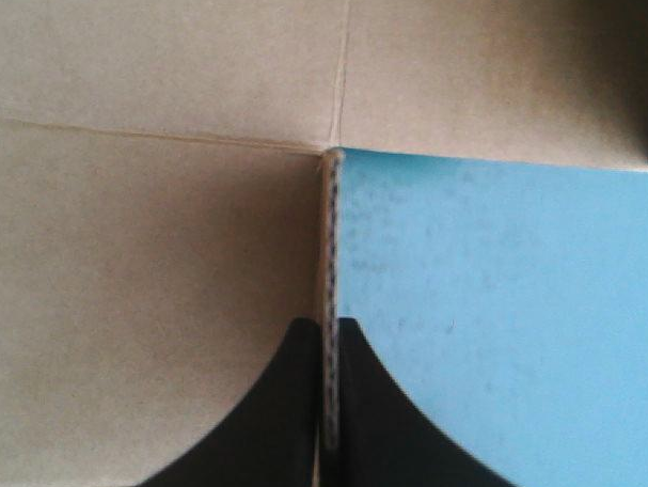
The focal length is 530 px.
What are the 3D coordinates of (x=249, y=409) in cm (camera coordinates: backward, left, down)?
(-8.2, 1.1, 2.5)

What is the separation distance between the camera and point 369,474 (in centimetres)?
6.6

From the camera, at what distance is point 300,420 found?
0.080 m

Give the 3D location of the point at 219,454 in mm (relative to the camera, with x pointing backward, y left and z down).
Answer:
(-70, 13, 27)

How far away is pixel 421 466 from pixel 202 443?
0.096ft

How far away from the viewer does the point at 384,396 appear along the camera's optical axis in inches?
3.44

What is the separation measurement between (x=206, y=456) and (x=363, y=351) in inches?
1.62

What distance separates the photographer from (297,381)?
9.1 cm

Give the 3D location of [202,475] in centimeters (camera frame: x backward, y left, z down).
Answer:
(-6.4, 1.4, 2.7)

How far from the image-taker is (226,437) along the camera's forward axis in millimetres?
75

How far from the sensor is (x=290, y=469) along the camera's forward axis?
0.067m

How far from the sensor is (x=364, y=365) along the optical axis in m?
0.097

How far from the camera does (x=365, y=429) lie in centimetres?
7.7

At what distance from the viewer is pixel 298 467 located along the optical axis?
0.068 meters

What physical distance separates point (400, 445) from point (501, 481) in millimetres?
13
